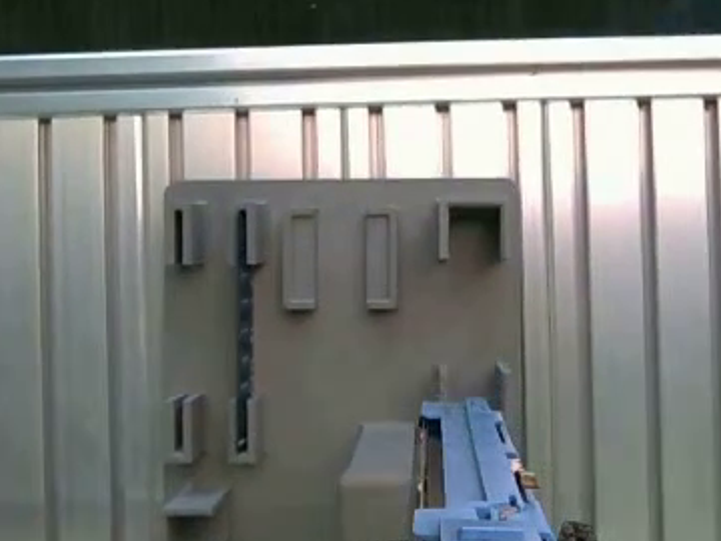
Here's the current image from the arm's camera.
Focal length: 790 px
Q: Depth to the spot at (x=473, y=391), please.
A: The spot at (x=473, y=391) lies at roughly 45.3 cm from the camera.
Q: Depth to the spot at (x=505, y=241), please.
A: The spot at (x=505, y=241) lies at roughly 42.1 cm from the camera.
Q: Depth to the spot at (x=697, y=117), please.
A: The spot at (x=697, y=117) lies at roughly 45.0 cm from the camera.
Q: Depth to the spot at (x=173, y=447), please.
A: The spot at (x=173, y=447) lies at roughly 45.0 cm from the camera.
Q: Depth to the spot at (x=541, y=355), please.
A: The spot at (x=541, y=355) lies at roughly 46.1 cm from the camera.
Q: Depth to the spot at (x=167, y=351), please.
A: The spot at (x=167, y=351) lies at roughly 47.3 cm from the camera.
